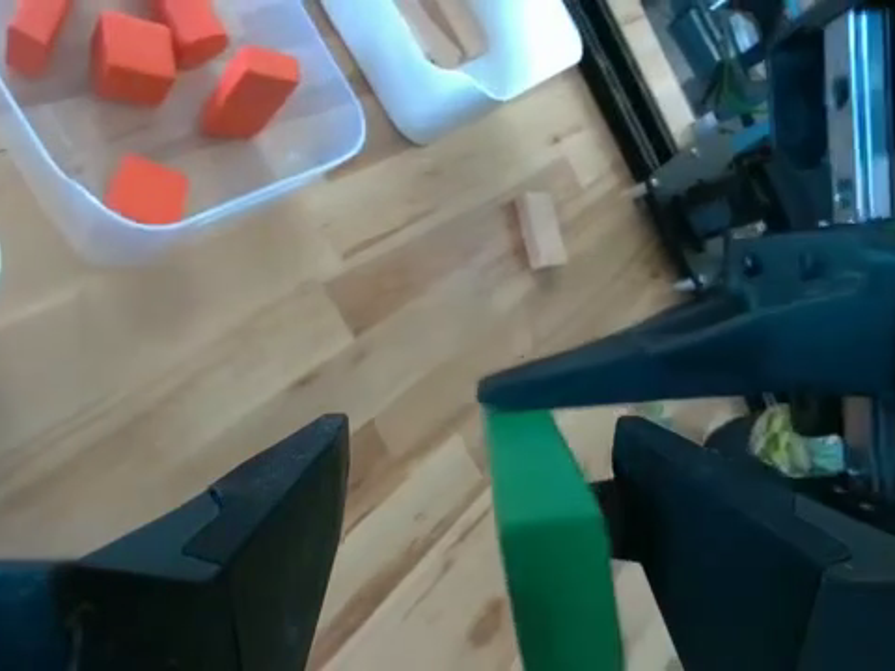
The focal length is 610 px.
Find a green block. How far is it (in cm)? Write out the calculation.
Position in the image: (552, 532)
Opposite edges: (503, 548), (604, 531)
Size in the image = √((604 − 503)² + (548 − 531)²) = 102 px
Real size ≈ 1.4 cm
Distance = focal length × real size ÷ size in the image = 610 × 1.4 ÷ 102 = 8.4 cm
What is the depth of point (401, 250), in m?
0.406
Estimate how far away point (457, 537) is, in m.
0.383
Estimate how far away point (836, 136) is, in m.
0.132
